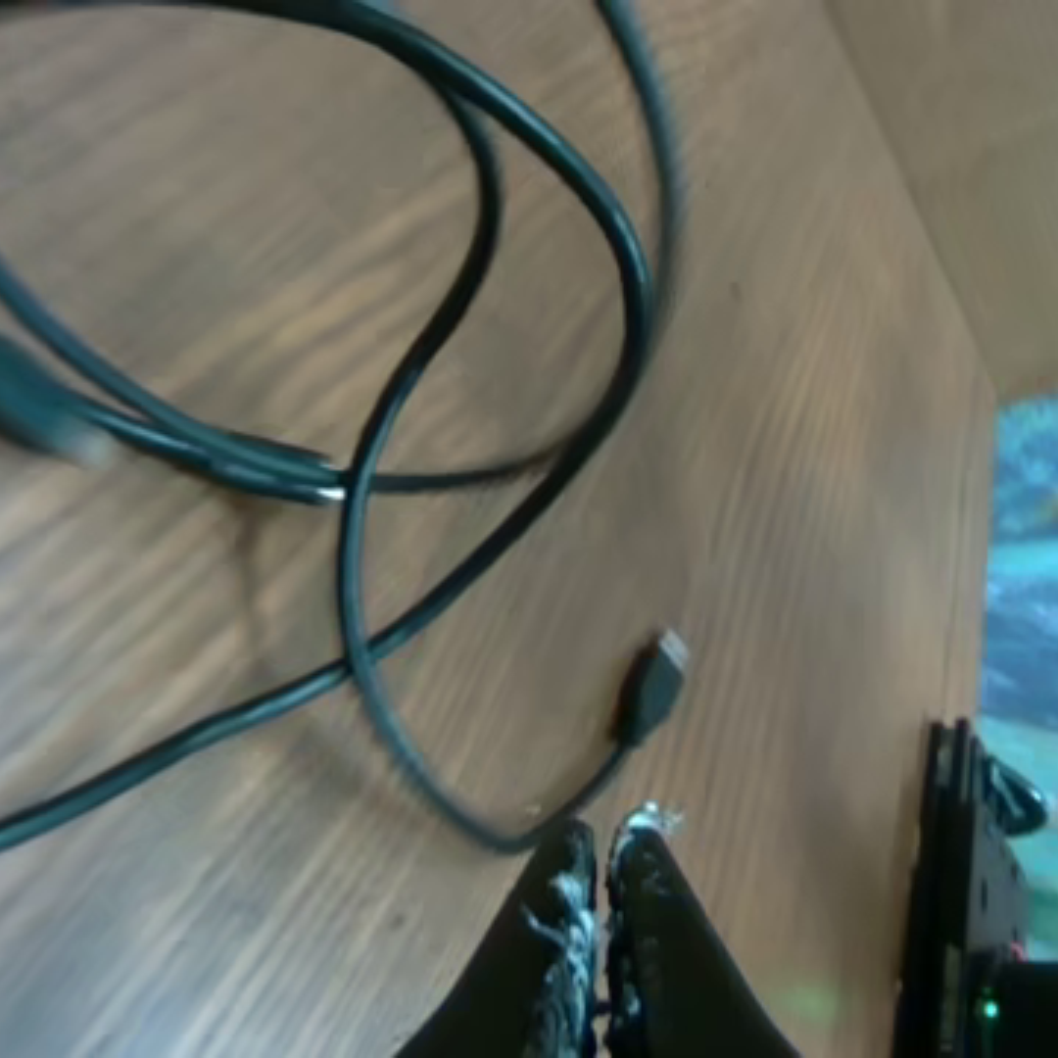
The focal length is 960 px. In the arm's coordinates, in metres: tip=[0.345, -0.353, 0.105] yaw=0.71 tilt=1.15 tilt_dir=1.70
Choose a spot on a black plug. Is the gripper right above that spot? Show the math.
Black plug: pixel (659, 671)
Going straight down, the gripper lands at: (83, 895)
Error right in the picture ≈ 0.166 m
Error up in the picture ≈ 0.076 m
Picture right, in the arm's axes = (cos(yaw), sin(yaw)) = (cos(0.71), sin(0.71)) = (0.758, 0.652)
Picture up, in the arm's axes = (-sin(yaw), cos(yaw)) = (-0.652, 0.758)
Move = error right × picture right + error up × picture up = 0.166 × (0.758, 0.652) + 0.076 × (-0.652, 0.758) = (0.076, 0.166) m
Target = tip + move = (0.345, -0.353) + (0.076, 0.166) = (0.421, -0.187) m
Distance to move = √(0.076² + 0.166²) = 0.183 m
Lined up (within 0.02 m)? 0.183 ≥ 0.02, so no
